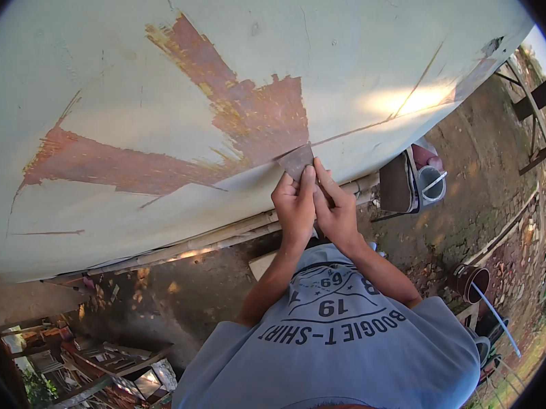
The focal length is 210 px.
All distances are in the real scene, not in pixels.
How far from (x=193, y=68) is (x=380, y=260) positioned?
40.0 centimetres

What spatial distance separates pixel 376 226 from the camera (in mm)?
1545

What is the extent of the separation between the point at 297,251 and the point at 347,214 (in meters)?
0.104

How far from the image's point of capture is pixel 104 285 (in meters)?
2.091

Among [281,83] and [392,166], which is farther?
[392,166]

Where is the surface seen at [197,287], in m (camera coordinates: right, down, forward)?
(-0.717, 0.799, 1.812)

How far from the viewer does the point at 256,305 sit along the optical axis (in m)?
0.390

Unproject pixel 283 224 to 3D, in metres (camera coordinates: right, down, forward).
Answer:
(0.017, 0.032, 0.340)

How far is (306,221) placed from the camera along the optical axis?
1.079 feet

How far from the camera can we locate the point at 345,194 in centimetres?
32.3

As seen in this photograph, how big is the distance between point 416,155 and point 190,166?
1.264m

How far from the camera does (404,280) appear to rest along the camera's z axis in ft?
1.122

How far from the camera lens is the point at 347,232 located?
13.44 inches

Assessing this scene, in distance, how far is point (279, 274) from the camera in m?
0.366

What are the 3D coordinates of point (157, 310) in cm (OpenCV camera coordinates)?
(-132.3, 125.0, 194.0)

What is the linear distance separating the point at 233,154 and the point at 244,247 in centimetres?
151.2

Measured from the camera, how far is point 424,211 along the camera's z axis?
1444mm

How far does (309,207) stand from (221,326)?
0.282m

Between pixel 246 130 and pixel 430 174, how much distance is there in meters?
1.176
